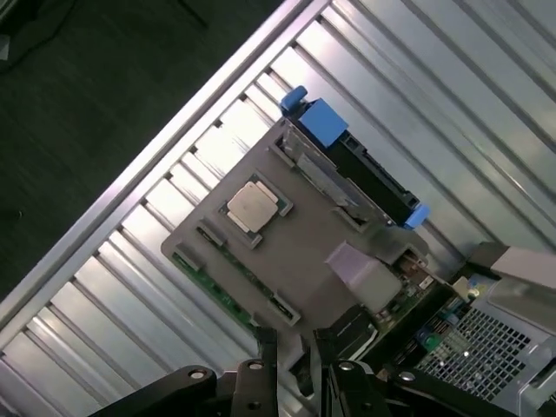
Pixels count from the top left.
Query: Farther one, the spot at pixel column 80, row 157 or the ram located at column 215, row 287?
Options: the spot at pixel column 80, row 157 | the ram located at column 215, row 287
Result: the spot at pixel column 80, row 157
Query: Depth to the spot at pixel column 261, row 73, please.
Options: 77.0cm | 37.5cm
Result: 37.5cm
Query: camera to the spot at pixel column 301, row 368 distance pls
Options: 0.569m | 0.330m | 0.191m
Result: 0.330m
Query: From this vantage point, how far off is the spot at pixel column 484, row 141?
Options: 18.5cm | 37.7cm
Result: 37.7cm
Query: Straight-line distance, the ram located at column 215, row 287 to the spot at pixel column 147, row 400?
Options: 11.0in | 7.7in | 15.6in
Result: 11.0in
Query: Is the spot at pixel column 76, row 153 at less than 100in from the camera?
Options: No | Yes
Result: Yes
